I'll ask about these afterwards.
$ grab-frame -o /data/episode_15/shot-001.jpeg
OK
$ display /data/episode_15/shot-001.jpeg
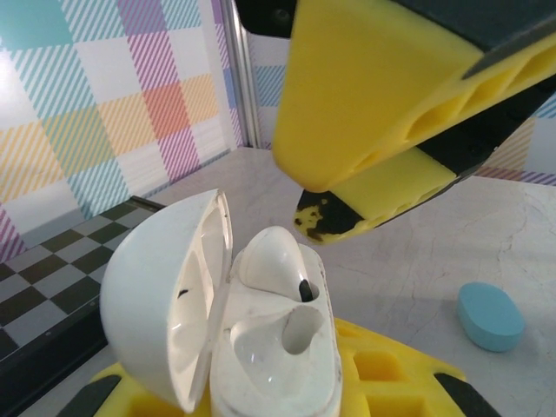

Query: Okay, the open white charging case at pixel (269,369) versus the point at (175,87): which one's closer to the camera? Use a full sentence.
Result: When the open white charging case at pixel (269,369) and the point at (175,87) are compared by distance to the camera, the closer is the open white charging case at pixel (269,369).
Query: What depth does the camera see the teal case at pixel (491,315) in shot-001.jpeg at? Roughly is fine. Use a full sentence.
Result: The z-distance from the camera to the teal case at pixel (491,315) in shot-001.jpeg is 27 cm.
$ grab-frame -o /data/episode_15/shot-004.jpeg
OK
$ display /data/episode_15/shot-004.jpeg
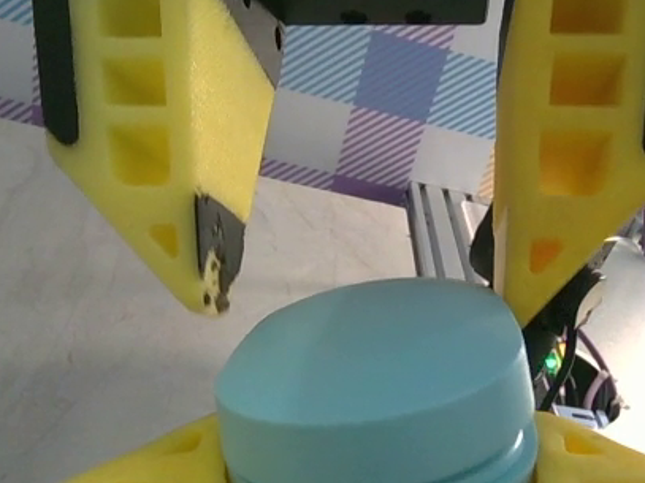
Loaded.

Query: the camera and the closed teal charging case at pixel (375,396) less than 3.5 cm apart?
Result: No.
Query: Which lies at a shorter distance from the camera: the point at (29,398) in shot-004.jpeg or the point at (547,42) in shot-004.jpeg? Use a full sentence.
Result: Of the point at (29,398) in shot-004.jpeg and the point at (547,42) in shot-004.jpeg, the camera is closer to the point at (547,42) in shot-004.jpeg.
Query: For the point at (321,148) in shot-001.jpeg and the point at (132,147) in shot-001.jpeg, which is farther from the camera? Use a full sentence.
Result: Of the point at (321,148) in shot-001.jpeg and the point at (132,147) in shot-001.jpeg, the one farther from the camera is the point at (132,147) in shot-001.jpeg.
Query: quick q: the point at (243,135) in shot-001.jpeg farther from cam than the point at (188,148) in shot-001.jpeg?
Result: Yes.
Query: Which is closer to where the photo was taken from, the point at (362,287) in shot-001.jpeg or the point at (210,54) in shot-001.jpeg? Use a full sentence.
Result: Measured from the camera, the closer of the point at (362,287) in shot-001.jpeg and the point at (210,54) in shot-001.jpeg is the point at (362,287) in shot-001.jpeg.
